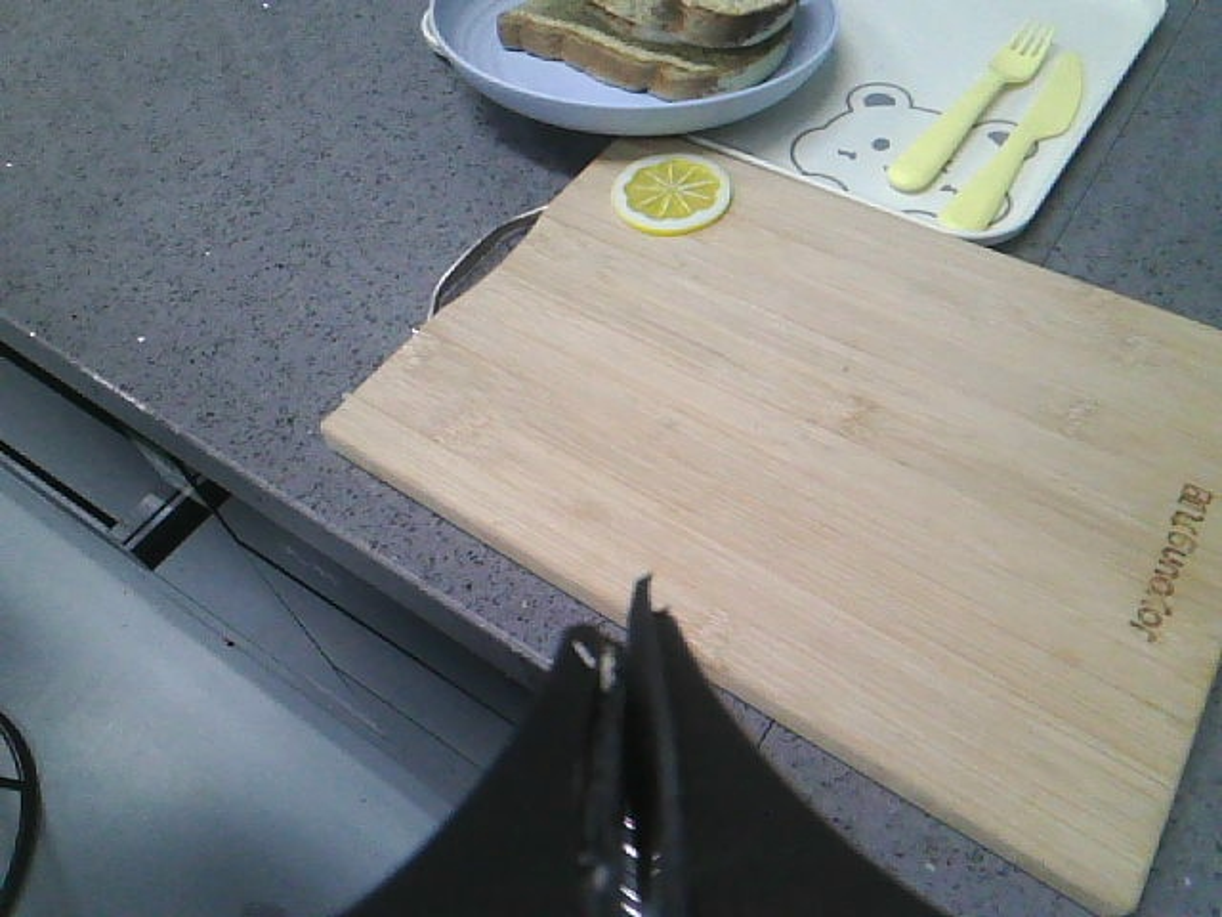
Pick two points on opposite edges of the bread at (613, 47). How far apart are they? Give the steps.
Actual span ≈ 15.4 cm
Edge pixels: (499, 32), (772, 70)
Span in the image = sqrt((772 - 499)^2 + (70 - 32)^2) = 276 px
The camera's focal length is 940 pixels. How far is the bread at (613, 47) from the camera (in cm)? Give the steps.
Distance = focal length * actual span / span in the image = 940 * 15.4 / 276 = 52.4 cm
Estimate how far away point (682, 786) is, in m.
0.077
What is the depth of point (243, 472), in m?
0.402
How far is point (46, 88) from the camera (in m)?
0.583
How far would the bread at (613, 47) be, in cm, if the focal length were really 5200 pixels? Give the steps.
Distance = focal length * actual span / span in the image = 5200 * 15.4 / 276 = 290.1 cm
